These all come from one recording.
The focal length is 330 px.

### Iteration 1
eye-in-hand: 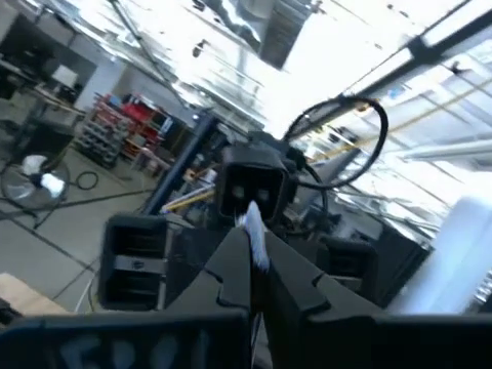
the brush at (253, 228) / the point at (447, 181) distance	4.91 m
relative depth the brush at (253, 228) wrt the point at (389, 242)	-3.74 m
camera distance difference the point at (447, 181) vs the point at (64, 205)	0.95 m

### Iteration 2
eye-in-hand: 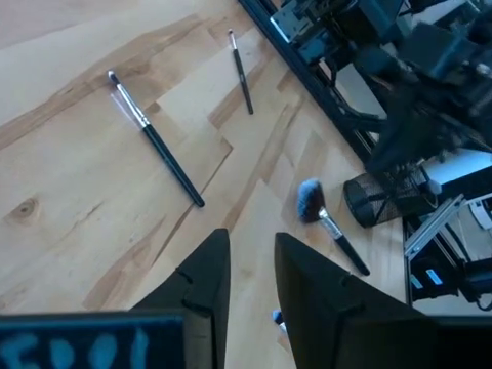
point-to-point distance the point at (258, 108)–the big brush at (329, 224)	0.17 m
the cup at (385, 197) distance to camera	0.50 m
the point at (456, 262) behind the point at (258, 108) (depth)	0.29 m

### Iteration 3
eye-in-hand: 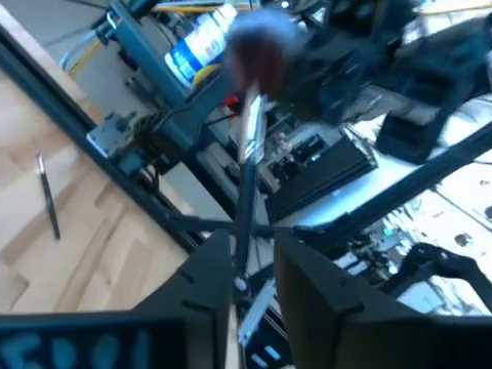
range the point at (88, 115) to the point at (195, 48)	0.35 m
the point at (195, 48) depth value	0.83 m

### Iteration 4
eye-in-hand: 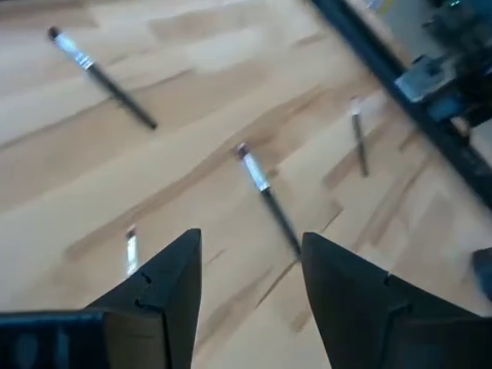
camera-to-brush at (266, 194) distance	0.34 m
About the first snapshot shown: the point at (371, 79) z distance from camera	2.39 m
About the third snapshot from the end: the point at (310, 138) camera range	0.51 m
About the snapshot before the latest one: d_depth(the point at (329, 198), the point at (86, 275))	3.73 m
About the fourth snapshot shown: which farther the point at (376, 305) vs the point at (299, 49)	the point at (299, 49)
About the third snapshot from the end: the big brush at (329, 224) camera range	0.43 m
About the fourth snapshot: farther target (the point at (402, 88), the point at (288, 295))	the point at (402, 88)
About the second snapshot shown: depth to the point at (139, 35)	0.32 m
